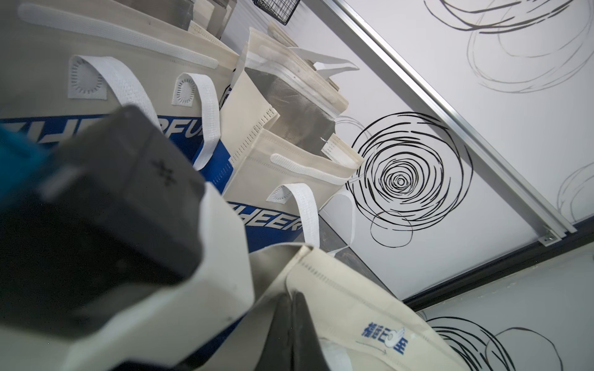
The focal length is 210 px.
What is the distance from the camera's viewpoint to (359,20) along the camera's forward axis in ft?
1.596

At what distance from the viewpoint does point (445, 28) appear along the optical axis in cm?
45.8

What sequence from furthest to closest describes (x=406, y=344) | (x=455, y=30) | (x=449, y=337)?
(x=449, y=337) > (x=455, y=30) > (x=406, y=344)

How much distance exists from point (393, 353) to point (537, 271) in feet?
2.074

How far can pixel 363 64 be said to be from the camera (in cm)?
54.4

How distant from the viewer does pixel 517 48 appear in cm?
42.4

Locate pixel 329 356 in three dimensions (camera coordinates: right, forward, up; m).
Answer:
(0.022, 0.118, -0.092)

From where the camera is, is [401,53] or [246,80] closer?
[246,80]

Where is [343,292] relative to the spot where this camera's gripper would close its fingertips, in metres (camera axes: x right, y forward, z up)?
(0.027, 0.013, -0.002)

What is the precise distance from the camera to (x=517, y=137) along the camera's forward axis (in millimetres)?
462

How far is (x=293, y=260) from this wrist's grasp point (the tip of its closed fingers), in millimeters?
19

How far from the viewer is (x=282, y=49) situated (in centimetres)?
24.8

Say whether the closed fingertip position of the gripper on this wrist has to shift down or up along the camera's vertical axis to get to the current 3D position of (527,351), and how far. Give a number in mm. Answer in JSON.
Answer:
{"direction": "down", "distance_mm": 251}

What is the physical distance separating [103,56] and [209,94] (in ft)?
0.281

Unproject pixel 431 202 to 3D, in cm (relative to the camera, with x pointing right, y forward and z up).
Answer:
(39.5, 58.1, -4.6)

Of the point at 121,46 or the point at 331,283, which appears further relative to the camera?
the point at 121,46

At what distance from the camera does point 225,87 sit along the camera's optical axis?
25.8cm

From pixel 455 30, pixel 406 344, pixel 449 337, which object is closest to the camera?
pixel 406 344

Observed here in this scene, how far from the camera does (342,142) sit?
11.83 inches

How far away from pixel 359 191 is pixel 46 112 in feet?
2.099

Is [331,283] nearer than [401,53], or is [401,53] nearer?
[331,283]

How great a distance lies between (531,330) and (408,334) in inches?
21.33

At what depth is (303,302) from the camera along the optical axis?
0.279 feet

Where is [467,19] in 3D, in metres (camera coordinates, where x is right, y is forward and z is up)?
(0.375, 0.440, 0.328)

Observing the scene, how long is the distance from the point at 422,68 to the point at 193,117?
52.6 cm

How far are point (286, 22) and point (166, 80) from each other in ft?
1.517

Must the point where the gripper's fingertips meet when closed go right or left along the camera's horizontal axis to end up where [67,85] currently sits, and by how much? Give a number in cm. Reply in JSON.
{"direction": "left", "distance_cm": 15.7}
